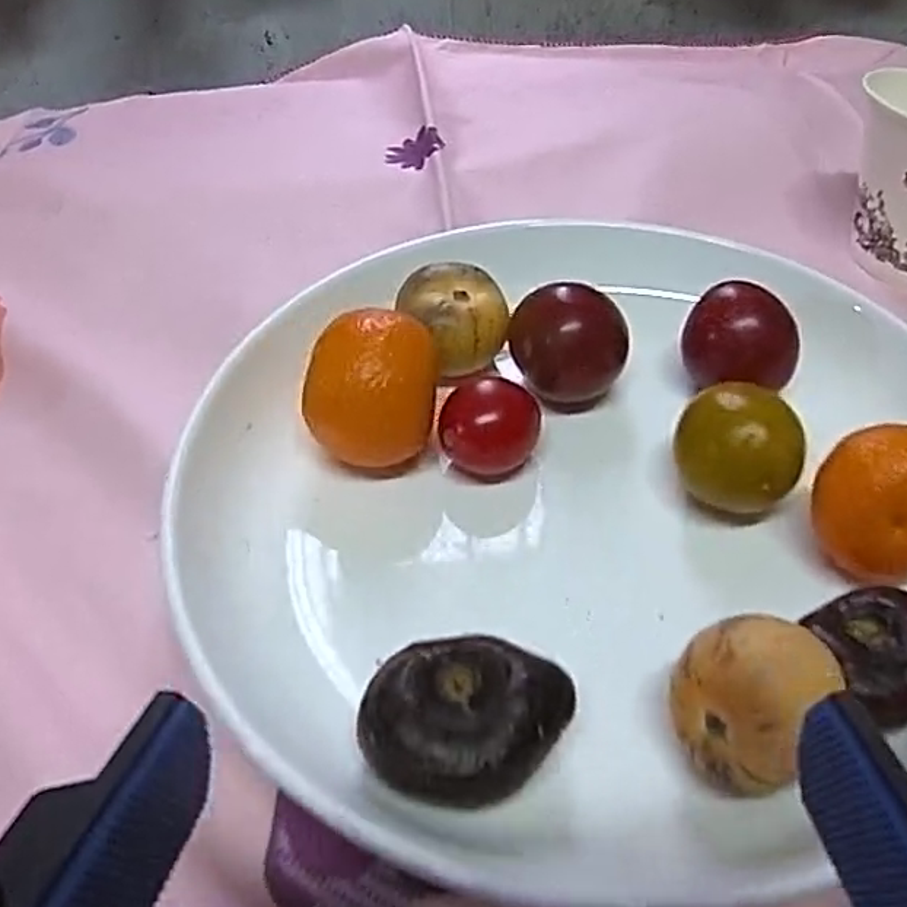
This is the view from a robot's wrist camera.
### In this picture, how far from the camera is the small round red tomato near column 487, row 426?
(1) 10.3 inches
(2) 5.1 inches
1

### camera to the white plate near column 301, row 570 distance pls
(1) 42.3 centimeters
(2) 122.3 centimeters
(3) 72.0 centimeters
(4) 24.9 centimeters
4

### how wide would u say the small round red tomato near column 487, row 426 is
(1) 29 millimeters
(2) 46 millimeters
1

